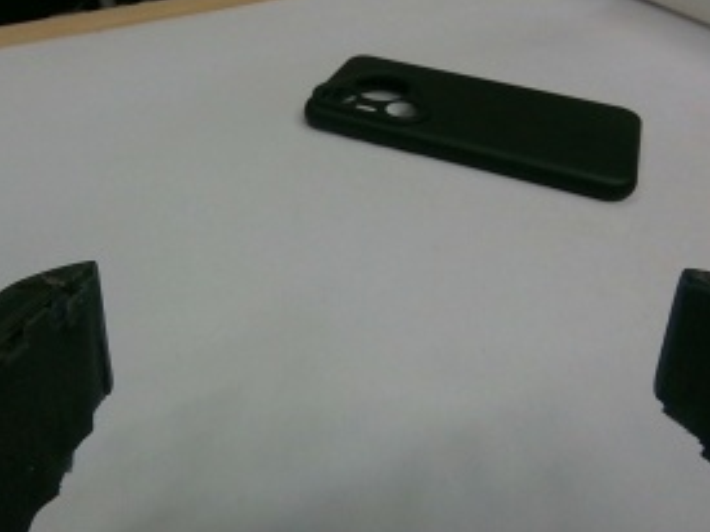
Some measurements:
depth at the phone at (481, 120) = 0.286 m.
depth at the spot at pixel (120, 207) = 0.241 m.
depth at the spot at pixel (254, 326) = 0.197 m.
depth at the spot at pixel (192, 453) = 0.162 m.
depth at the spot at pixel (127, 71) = 0.334 m.
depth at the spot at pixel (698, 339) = 0.085 m.
